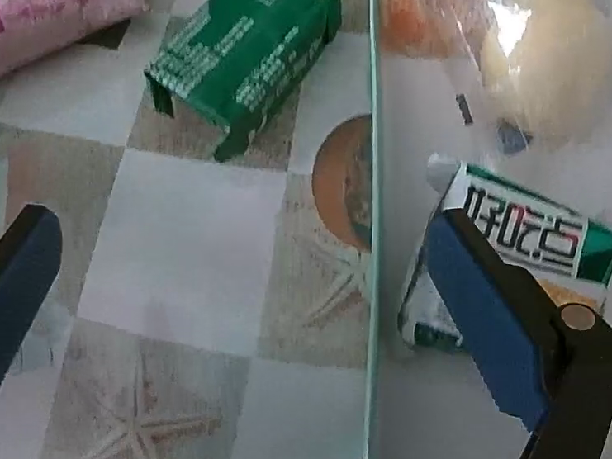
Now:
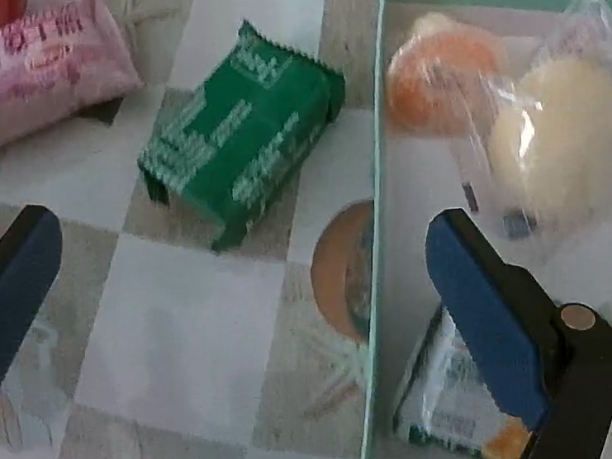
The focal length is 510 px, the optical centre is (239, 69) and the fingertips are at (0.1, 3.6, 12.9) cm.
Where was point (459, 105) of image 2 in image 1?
[452, 24]
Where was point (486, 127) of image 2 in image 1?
[478, 42]
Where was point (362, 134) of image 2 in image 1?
[359, 56]
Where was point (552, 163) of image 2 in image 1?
[543, 80]
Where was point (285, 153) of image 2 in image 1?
[286, 62]
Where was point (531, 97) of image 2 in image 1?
[519, 5]
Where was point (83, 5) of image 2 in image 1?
out of view
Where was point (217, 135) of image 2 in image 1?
[221, 46]
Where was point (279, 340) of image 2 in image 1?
[281, 249]
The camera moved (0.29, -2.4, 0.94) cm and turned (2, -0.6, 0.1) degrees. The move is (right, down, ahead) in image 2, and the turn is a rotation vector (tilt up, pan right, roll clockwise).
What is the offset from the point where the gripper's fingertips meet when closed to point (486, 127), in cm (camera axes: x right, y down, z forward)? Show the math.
Match in image 1: (478, 42)
Lens distortion: too large to triangulate
Estimated depth ≈ 15.6 cm
Right of the camera ≈ 8.3 cm
Down from the camera ≈ 1.9 cm
From the fingertips = (right, down, depth) − fingertips = (8.3, 1.9, 15.6) − (0.1, 3.6, 12.9) = (8.2, -1.7, 2.7) cm
Between the fingers? no
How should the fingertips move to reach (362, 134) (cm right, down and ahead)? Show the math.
Match in image 1: (359, 56)
Lens distortion: small
Corrected for the turn = (359, 56) rotated by (-2, 0.6, -0.1) degrees = (365, 74)
Disparity in y = 74 − 134 = -60 px
Pixels from centre = 74 − 69 = 5 px
Depth = (focal length × move down − pixels from centre × move ahead) / disparity = (510 × (-2.4) − 5 × 0.94) / (-60) = (-1224 − 4.7) / (-60) = -1228.7 / (-60) = 20.5 cm
Right of the camera ≈ 5.2 cm
Down from the camera ≈ 2.7 cm
From the fingertips = (right, down, depth) − fingertips = (5.2, 2.7, 20.5) − (0.1, 3.6, 12.9) = (5.1, -0.9, 7.6) cm
Between the fingers? no
